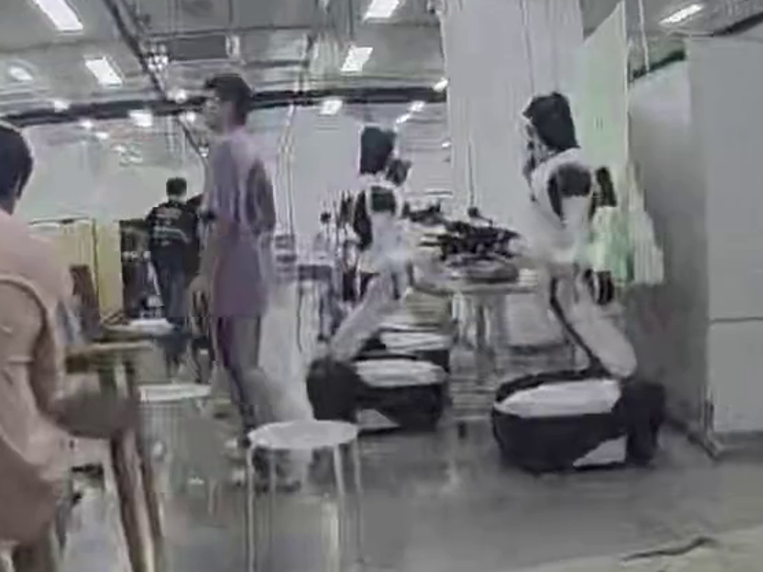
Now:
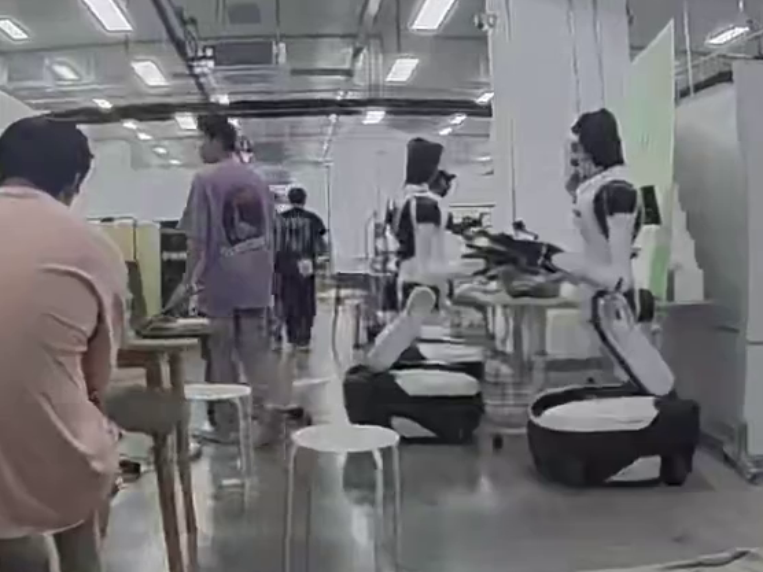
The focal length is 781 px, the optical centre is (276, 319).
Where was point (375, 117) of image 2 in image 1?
[332, 107]
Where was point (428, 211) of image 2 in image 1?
[384, 200]
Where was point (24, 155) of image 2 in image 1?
out of view
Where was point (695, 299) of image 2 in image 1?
[655, 280]
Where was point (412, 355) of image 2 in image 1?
[373, 346]
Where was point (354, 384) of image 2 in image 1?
[317, 378]
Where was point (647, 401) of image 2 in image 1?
[609, 383]
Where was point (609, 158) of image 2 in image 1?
[564, 141]
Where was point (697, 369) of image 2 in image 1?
[659, 350]
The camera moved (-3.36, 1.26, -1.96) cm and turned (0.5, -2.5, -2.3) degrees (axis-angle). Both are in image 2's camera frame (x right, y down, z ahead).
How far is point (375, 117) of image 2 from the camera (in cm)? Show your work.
Same point in image 1: (332, 107)
Lens distortion: small
Without the rotation = (332, 107) rotated by (-0.5, 2.5, 2.3) degrees = (375, 117)
Disparity in x = 375 - 375 = 0 px, too small to triangulate
Depth by eye ≈ 773.3 cm
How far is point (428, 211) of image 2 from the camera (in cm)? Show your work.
Same point in image 1: (384, 200)
Lens distortion: small
Without the rotation = (384, 200) rotated by (-0.5, 2.5, 2.3) degrees = (423, 211)
Disparity in x = 423 - 428 = -5 px, too small to triangulate
Depth by eye ≈ 384.3 cm
